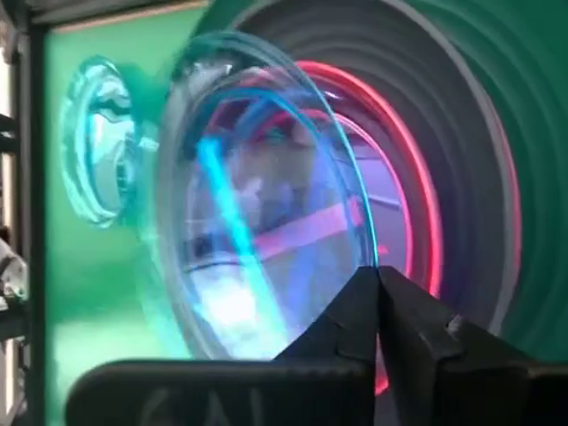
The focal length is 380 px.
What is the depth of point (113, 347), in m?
0.39
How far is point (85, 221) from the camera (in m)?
0.41
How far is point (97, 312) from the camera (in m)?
0.41
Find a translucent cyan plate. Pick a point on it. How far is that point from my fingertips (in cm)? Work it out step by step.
Where the fingertips would meet: at (374, 280), depth ≈ 10.9 cm
Translucent cyan plate: at (99, 128), depth ≈ 36.8 cm
Forward = object depth - fingertip depth = 36.8 - 10.9 = 25.9 cm
Right of the fingertips ≈ -24.1 cm
Down from the fingertips ≈ -10.2 cm
Distance = √(forward² + right² + down²) = √(25.9² + (-24.1)² + (-10.2)²) = 36.8 cm
